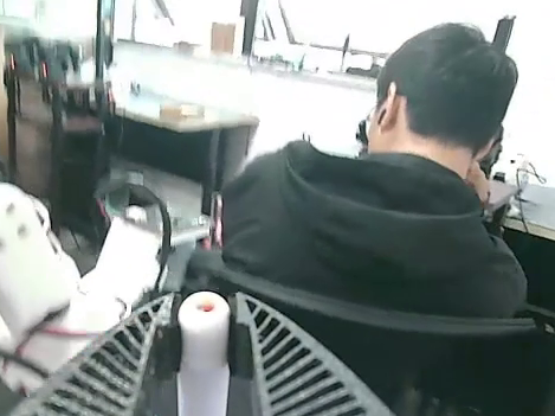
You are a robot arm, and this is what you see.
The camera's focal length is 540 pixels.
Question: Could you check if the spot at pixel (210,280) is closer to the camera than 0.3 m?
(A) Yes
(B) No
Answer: (B) No

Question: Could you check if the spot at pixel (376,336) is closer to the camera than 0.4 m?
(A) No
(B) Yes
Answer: (A) No

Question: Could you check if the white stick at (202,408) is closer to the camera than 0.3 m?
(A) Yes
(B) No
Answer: (A) Yes

